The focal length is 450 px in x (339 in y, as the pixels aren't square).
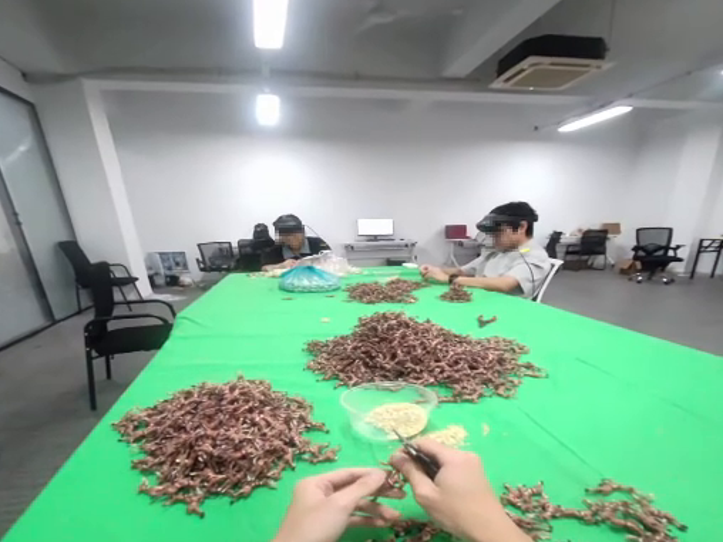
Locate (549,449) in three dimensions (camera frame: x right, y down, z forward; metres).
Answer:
(0.248, 0.308, 0.535)

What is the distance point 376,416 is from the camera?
638 millimetres

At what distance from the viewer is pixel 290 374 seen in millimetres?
884

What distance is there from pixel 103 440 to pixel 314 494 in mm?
417

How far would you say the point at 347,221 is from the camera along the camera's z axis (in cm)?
695.2

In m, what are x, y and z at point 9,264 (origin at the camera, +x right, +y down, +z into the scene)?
(-4.528, -0.089, 6.081)

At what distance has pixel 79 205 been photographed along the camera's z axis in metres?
4.86

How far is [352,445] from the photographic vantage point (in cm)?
56.9

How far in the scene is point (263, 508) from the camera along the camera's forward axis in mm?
431

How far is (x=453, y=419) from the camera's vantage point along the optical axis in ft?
2.11

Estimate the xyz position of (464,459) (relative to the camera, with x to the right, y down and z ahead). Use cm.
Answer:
(9.3, 22.5, 37.0)

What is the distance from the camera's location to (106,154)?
17.371ft

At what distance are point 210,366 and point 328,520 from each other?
28.09 inches

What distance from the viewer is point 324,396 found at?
2.499 ft

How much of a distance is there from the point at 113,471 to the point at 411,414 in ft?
1.34
